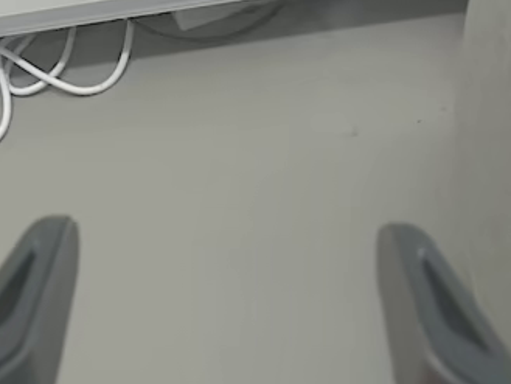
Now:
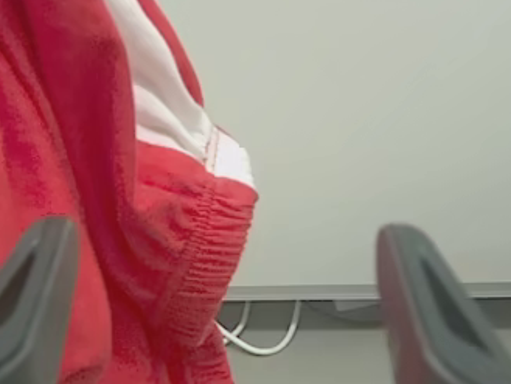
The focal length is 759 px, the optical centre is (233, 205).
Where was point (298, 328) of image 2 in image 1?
[132, 57]
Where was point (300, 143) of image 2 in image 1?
out of view
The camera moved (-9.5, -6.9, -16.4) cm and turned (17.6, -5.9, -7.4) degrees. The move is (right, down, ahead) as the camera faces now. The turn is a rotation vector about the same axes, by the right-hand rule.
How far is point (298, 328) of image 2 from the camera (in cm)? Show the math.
Match in image 1: (132, 57)
Lens distortion: small
Without the rotation = (132, 57) rotated by (-17.6, 5.9, 7.4) degrees = (216, 286)
Shift in x = 216 - 298 = -82 px
Pixels from centre = 216 - 233 = -17 px
Depth = (focal length * move right - pixels from centre * move ahead) / shift = (759 * (-9.5) - (-17) * (-16.4)) / (-82) = (-7210.5 - 278.8) / (-82) = -7489.3 / (-82) = 91.3 cm
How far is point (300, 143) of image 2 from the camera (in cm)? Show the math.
Match in image 1: out of view, so can't triangulate
Depth: about 76.4 cm
